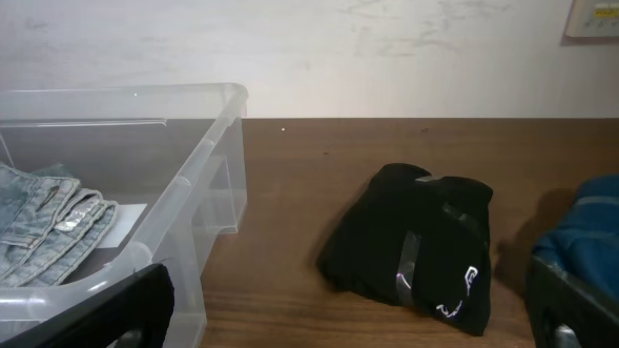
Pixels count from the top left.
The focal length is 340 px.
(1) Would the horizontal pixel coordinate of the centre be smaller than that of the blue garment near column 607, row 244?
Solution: Yes.
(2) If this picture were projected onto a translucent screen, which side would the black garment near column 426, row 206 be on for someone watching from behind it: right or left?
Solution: Left.
